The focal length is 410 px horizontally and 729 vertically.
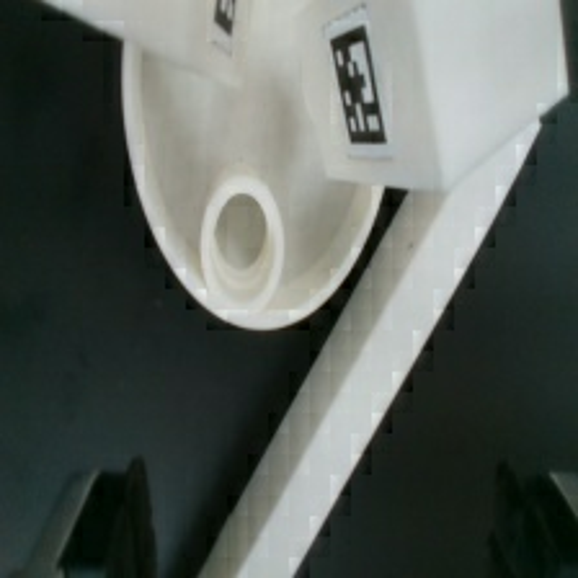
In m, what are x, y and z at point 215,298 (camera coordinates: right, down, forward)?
(-0.030, 0.003, 0.159)

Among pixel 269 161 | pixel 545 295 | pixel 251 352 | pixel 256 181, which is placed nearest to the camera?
pixel 256 181

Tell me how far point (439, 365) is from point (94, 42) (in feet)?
0.605

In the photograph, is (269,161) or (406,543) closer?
(269,161)

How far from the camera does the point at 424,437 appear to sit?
0.222m

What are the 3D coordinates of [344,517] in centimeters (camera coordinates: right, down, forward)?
(2.8, 7.1, 22.1)

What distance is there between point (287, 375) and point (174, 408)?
55mm

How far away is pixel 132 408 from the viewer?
0.628 ft

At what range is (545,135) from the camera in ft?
0.680

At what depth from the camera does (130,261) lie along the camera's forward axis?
0.181 metres

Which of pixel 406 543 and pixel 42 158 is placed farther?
pixel 406 543

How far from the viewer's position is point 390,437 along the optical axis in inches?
8.61

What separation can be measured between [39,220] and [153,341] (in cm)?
5.4

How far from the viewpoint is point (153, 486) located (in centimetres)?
19.9

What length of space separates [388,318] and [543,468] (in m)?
0.136

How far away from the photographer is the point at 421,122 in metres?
0.102

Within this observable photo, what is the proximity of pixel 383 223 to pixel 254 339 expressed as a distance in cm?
7.1

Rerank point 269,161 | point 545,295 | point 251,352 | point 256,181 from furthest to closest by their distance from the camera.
1. point 545,295
2. point 251,352
3. point 269,161
4. point 256,181

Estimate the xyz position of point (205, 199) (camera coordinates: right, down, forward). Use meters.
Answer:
(-0.037, -0.020, 0.173)

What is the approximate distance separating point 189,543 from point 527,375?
0.622 ft

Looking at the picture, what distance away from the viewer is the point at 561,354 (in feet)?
0.753

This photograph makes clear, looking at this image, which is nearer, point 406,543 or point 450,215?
point 450,215

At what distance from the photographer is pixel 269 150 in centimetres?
17.7
